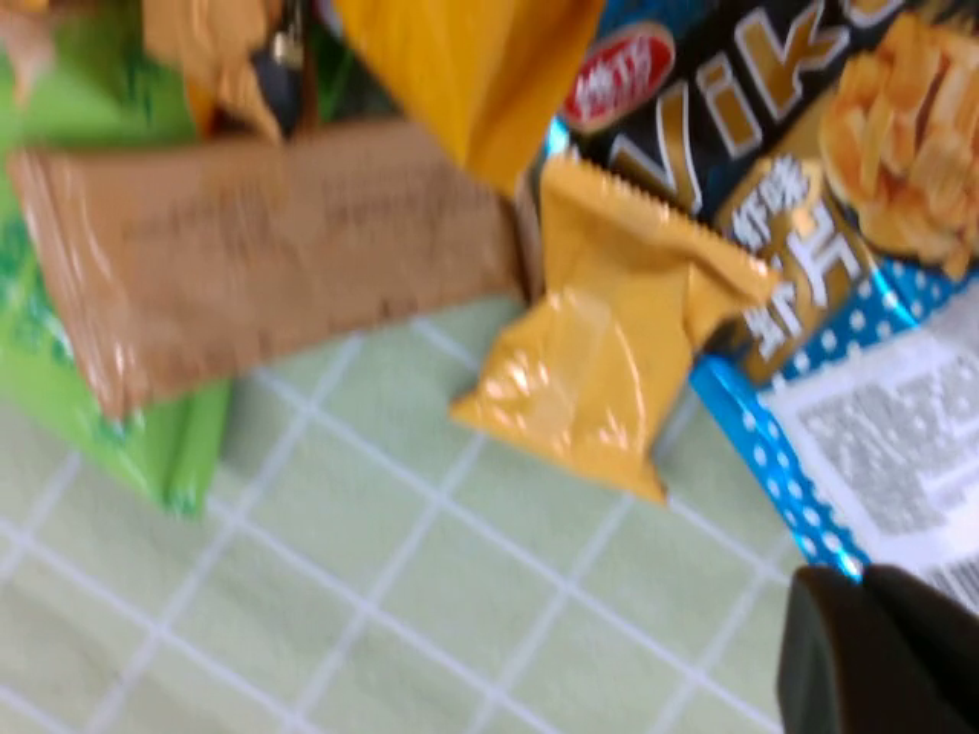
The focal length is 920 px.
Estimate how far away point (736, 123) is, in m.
0.261
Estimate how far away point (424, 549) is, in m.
0.293
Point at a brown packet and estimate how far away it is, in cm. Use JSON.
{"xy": [274, 245], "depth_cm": 24.0}
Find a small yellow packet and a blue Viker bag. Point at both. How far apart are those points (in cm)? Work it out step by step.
Small yellow packet: at (612, 358), depth ≈ 26.3 cm
Blue Viker bag: at (719, 92), depth ≈ 26.4 cm
Offset across the image ≈ 8.2 cm
Depth offset = 26.4 − 26.3 = 0.1 cm
Straight-line distance = √(offset across the image² + depth offset²) = √(8.2² + 0.1²) = 8.2 cm
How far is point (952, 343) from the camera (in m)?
0.248
